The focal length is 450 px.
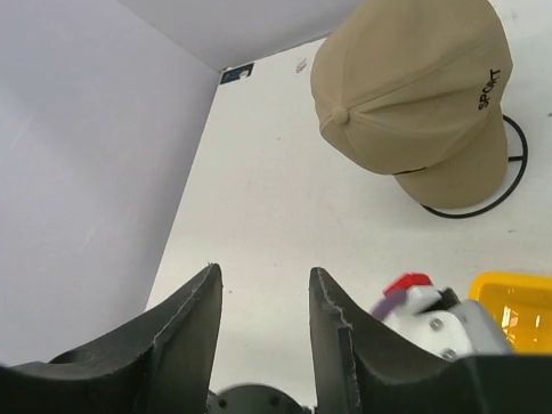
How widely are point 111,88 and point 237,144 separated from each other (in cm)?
28.2

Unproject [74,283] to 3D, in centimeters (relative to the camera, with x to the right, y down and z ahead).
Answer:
(-39.7, 15.1, 87.7)

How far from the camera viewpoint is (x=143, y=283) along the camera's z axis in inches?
38.50

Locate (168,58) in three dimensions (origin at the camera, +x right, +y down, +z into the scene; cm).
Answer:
(-23.9, -32.9, 100.9)

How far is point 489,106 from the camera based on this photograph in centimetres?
41.1

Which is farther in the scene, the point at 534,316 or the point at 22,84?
the point at 22,84

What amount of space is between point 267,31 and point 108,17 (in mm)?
320

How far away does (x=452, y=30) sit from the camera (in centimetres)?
36.7

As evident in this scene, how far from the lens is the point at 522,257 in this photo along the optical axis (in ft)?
1.524

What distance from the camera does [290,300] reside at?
66.5 cm

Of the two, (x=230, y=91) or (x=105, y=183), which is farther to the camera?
(x=230, y=91)

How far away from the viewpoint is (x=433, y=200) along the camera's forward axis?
534 millimetres

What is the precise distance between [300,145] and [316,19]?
25.6cm

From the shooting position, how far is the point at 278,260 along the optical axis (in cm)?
71.2

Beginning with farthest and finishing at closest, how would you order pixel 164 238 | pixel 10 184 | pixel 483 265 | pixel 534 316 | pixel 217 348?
pixel 164 238 > pixel 10 184 > pixel 217 348 > pixel 483 265 > pixel 534 316

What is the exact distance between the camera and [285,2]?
2.708 feet

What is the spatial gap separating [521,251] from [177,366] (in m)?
0.474

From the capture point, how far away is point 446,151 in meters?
0.435

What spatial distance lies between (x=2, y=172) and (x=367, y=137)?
683mm

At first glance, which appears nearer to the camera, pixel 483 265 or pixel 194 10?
pixel 483 265

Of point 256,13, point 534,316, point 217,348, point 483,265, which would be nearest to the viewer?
point 534,316

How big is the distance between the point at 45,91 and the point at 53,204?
208 millimetres

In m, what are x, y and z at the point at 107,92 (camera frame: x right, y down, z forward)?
(-0.340, -0.230, 0.916)
